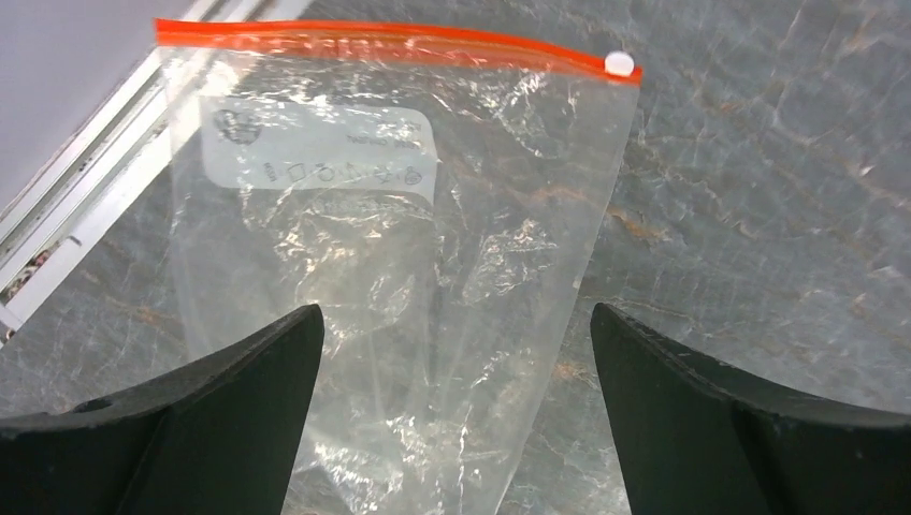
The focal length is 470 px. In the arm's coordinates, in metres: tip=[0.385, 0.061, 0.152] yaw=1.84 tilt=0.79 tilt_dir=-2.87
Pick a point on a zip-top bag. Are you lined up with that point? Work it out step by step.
Zip-top bag: at (407, 236)
Going straight down, the gripper lands at: (459, 269)
Offset right in the image ≈ -0.032 m
Offset up in the image ≈ 0.021 m
Image right, in the arm's axes = (cos(yaw), sin(yaw)) = (cos(1.84), sin(1.84)) = (-0.266, 0.964)
Image up, in the arm's axes = (-sin(yaw), cos(yaw)) = (-0.964, -0.266)
Move = offset right × image right + offset up × image up = -0.032 × (-0.266, 0.964) + 0.021 × (-0.964, -0.266) = (-0.012, -0.036) m
Goal = tip + move = (0.385, 0.061) + (-0.012, -0.036) = (0.373, 0.025) m
Distance to move = √((-0.012)² + (-0.036)²) = 0.038 m
Lined up (within 0.02 m)? 0.038 ≥ 0.02, so no
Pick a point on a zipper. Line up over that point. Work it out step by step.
Zipper: at (376, 41)
Going straight down, the gripper lands at: (459, 269)
Offset right in the image ≈ -0.048 m
Offset up in the image ≈ 0.136 m
Image right, in the arm's axes = (cos(yaw), sin(yaw)) = (cos(1.84), sin(1.84)) = (-0.266, 0.964)
Image up, in the arm's axes = (-sin(yaw), cos(yaw)) = (-0.964, -0.266)
Move = offset right × image right + offset up × image up = -0.048 × (-0.266, 0.964) + 0.136 × (-0.964, -0.266) = (-0.118, -0.082) m
Goal = tip + move = (0.385, 0.061) + (-0.118, -0.082) = (0.267, -0.021) m
Distance to move = √((-0.118)² + (-0.082)²) = 0.144 m
Lined up already (within 0.02 m)? 0.144 ≥ 0.02, so no
